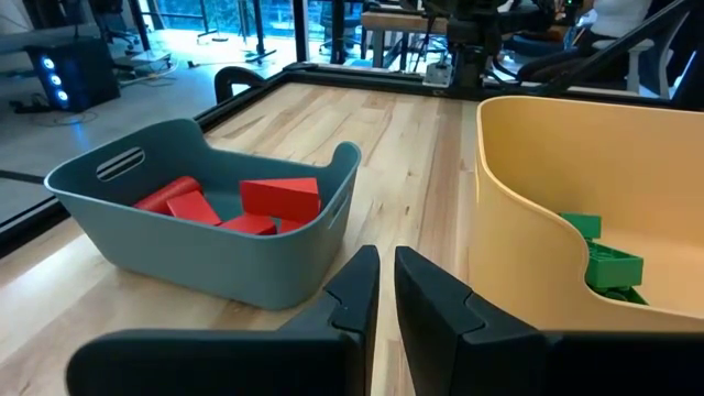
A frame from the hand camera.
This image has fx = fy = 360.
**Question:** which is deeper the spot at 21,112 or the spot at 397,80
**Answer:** The spot at 21,112

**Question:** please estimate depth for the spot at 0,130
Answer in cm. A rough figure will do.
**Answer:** 224 cm

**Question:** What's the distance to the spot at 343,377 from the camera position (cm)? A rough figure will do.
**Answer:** 4 cm

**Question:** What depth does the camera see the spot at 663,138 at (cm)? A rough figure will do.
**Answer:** 29 cm

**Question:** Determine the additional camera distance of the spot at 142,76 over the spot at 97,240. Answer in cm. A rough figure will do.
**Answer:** 286 cm

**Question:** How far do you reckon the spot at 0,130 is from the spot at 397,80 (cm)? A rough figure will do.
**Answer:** 278 cm

